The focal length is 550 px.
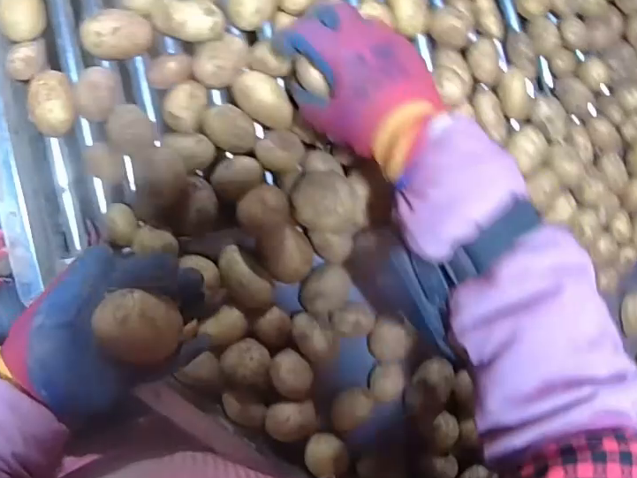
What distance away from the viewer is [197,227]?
0.453m

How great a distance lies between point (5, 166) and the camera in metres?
0.390

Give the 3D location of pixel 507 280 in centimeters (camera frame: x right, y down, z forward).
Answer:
(11.8, 2.4, 32.1)

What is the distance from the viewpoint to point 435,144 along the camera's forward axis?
34.1cm

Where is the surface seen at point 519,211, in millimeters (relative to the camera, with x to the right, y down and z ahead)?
(131, -17, 331)

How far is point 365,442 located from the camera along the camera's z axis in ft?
1.760

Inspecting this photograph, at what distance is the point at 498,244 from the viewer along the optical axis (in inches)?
12.93

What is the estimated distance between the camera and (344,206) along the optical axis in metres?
0.446

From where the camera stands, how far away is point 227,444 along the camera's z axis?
46.5cm

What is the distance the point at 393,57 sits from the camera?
366 millimetres

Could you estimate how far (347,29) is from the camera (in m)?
0.370
